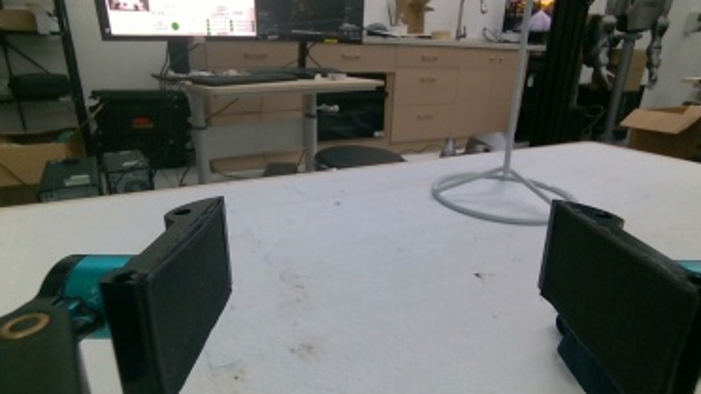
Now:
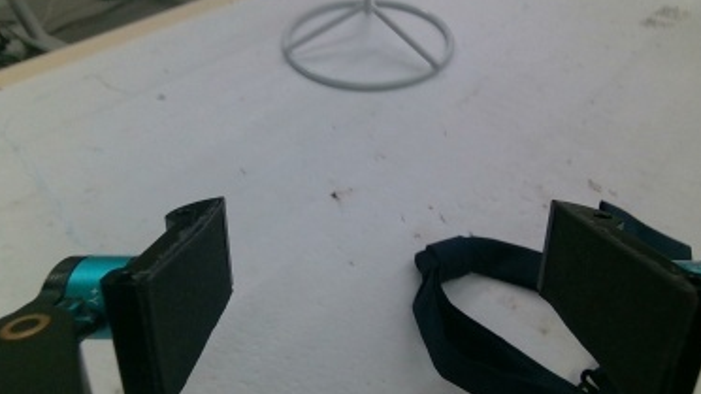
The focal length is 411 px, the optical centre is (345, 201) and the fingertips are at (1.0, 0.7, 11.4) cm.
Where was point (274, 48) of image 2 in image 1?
[425, 190]
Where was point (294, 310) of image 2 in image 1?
[443, 335]
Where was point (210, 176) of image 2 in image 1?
[373, 248]
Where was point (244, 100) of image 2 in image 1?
[401, 214]
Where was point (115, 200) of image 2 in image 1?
[300, 248]
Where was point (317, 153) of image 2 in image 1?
[462, 250]
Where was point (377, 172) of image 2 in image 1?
[516, 268]
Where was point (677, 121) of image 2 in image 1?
out of view
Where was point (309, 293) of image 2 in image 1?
[457, 328]
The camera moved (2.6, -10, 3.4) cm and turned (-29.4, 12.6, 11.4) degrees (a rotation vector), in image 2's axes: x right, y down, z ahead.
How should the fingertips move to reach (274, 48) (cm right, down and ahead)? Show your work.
Match in image 1: (425, 190)
Lens distortion: small
Corrected for the turn = (425, 190) rotated by (29.4, -12.6, -11.4) degrees = (310, -52)
Shift in y = -52 - 48 = -100 px
Pixels from centre = -52 - 201 = -253 px
Depth = (focal length * move down - pixels from centre * move ahead) / shift = (411 * (-10) - (-253) * 3.4) / (-100) = (-4110 - (-860.2)) / (-100) = -3249.8 / (-100) = 32.5 cm
Right of the camera = (x - centre x) * depth / focal length = (274 - 345) * 32.5 / 411 = -5.6 cm
Down from the camera = (y - centre y) * depth / focal length = (48 - 201) * 32.5 / 411 = -12.1 cm
Offset = (right, down, depth) - fingertips = (-5.6, -12.1, 32.5) - (1.0, 0.7, 11.4) = (-6.6, -12.8, 21.1) cm
Between the fingers? no
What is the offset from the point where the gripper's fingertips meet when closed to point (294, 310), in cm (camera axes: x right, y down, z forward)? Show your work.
Match in image 1: (443, 335)
Lens distortion: small
Corrected for the turn = (443, 335) rotated by (29.4, -12.6, -11.4) degrees = (351, 106)
Shift in y = 106 - 310 = -204 px
Pixels from centre = 106 - 201 = -95 px
Depth = (focal length * move down - pixels from centre * move ahead) / shift = (411 * (-10) - (-95) * 3.4) / (-204) = (-4110 - (-323)) / (-204) = -3787 / (-204) = 18.6 cm
Right of the camera = (x - centre x) * depth / focal length = (294 - 345) * 18.6 / 411 = -2.3 cm
Down from the camera = (y - centre y) * depth / focal length = (310 - 201) * 18.6 / 411 = 4.9 cm
Offset = (right, down, depth) - fingertips = (-2.3, 4.9, 18.6) - (1.0, 0.7, 11.4) = (-3.3, 4.2, 7.2) cm
Between the fingers? no
